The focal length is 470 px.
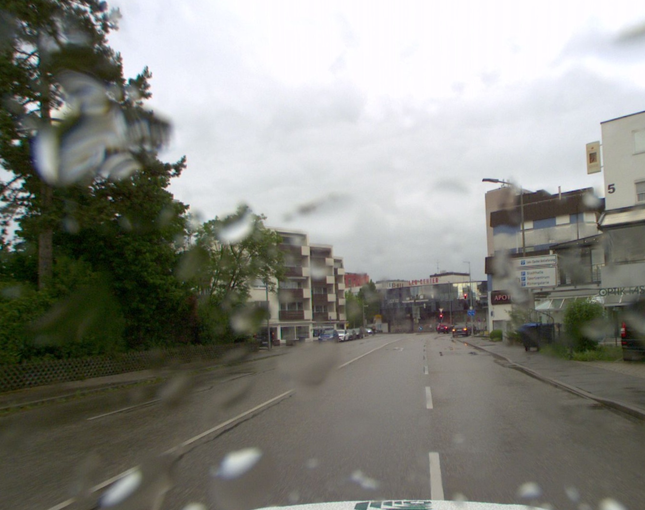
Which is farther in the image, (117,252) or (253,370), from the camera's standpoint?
(117,252)

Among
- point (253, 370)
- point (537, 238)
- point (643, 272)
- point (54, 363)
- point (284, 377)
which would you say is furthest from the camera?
point (537, 238)

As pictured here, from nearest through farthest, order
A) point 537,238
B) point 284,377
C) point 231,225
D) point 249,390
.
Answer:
point 249,390 → point 284,377 → point 231,225 → point 537,238

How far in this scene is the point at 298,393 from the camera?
34.9ft

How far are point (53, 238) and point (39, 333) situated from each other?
568cm

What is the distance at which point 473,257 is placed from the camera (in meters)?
23.1

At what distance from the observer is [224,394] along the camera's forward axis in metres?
11.7

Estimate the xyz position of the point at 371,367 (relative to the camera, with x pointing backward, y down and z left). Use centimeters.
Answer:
(-1654, 403, -182)

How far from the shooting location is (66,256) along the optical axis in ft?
65.3

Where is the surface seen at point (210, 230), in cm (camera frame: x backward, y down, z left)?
(-3189, -133, 689)

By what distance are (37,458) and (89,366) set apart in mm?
12421

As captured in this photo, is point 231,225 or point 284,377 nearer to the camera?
point 284,377

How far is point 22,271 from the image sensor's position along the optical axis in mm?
20551

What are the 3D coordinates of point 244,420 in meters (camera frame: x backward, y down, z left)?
(-7.68, 2.69, 1.26)

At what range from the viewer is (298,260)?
6434 centimetres

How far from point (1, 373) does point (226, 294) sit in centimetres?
1666

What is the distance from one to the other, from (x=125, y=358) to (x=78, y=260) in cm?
416

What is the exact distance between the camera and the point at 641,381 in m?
9.57

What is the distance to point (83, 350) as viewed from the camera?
17.6m

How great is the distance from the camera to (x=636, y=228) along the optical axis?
2554cm

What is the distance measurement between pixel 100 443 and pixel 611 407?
8291 millimetres

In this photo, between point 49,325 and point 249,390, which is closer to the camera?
point 249,390

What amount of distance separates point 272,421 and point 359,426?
1.51 metres
